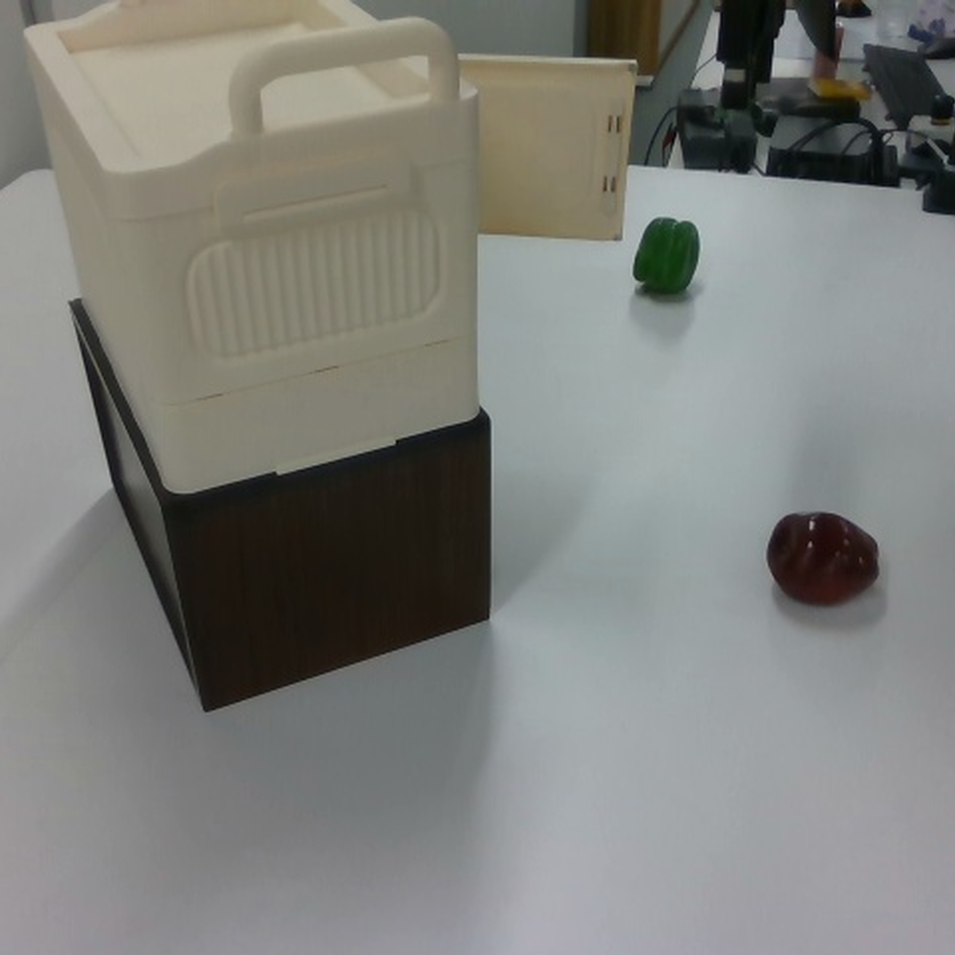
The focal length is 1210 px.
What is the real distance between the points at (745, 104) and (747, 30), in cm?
7.2
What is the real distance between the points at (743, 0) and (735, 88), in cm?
7.7
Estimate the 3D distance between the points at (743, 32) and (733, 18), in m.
0.016
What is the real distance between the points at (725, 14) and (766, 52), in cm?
12.8
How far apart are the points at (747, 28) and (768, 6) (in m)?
0.047
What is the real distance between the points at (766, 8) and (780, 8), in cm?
5.5
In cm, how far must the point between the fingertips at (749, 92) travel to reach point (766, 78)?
4.3
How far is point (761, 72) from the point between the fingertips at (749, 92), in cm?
4.3
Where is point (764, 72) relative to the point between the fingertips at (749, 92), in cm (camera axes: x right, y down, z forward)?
2.2, -2.7, 2.6
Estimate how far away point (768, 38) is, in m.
1.127
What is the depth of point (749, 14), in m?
1.016
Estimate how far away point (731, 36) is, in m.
1.056
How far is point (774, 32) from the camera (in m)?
1.120
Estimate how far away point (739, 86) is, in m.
1.063
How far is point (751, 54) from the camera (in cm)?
104.7
